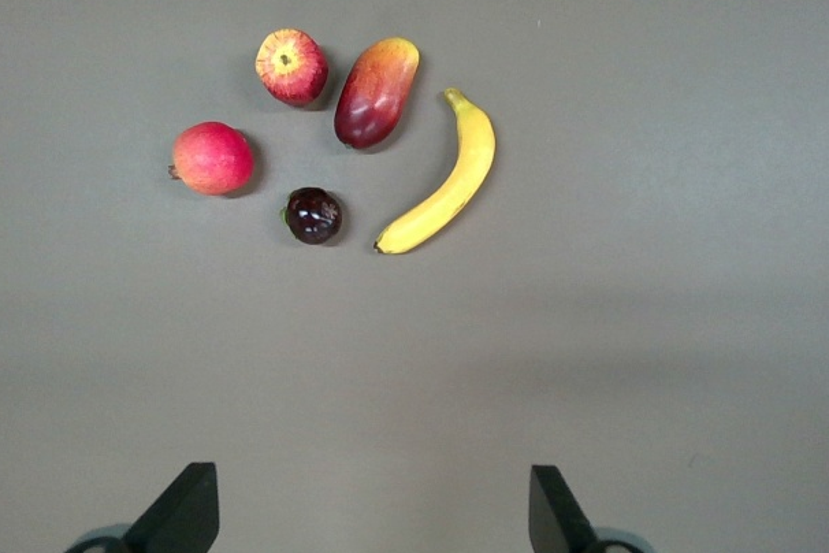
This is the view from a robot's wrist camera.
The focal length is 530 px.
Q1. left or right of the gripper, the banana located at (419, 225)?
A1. Right

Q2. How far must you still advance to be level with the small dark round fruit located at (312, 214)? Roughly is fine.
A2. 0.40 m

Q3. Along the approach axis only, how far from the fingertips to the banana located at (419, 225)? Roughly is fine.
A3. 0.41 m

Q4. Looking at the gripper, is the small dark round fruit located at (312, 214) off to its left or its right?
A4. Left

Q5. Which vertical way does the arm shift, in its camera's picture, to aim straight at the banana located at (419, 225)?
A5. Up

